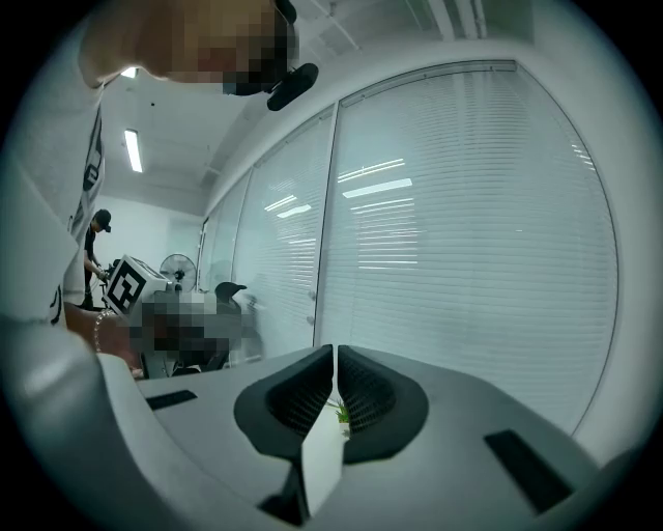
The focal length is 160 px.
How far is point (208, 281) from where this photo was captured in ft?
7.494

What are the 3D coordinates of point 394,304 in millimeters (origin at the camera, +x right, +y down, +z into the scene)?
(202, 116, 490)

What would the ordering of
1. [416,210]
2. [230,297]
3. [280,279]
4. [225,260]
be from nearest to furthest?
[416,210] < [280,279] < [230,297] < [225,260]

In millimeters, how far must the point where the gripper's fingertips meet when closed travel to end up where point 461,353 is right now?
484

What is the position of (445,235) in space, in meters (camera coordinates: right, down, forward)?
(0.339, -0.099, 0.406)

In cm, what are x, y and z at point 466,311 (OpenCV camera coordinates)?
(37.5, 11.9, 35.3)

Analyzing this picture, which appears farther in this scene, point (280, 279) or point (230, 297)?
point (230, 297)

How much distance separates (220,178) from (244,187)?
2.210 m

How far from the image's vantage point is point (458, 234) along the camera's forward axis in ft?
1.259

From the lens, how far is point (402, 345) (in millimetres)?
456

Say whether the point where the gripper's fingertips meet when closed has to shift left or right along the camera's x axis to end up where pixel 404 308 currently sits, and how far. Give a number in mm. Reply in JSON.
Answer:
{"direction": "right", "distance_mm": 236}

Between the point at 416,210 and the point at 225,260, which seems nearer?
the point at 416,210

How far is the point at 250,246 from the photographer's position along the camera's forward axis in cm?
123.3

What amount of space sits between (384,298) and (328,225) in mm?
398

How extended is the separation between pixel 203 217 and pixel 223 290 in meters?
4.147

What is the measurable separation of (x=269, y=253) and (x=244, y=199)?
3.179 ft

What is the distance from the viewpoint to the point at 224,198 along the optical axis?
7.373 ft

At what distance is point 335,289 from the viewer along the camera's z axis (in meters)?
0.644

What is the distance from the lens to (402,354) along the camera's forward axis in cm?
45.2

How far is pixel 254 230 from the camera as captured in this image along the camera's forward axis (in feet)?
3.986

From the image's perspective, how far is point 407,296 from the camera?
466 millimetres

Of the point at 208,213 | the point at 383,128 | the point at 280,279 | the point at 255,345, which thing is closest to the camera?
the point at 383,128

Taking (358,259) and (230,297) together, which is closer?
(358,259)

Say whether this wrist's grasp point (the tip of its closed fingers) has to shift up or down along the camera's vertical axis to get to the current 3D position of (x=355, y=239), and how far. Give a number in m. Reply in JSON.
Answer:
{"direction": "up", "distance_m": 0.170}

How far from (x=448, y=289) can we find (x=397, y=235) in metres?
0.234

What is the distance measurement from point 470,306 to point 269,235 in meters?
1.114

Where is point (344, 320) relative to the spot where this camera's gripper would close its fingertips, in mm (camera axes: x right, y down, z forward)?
(53, 153, 497)
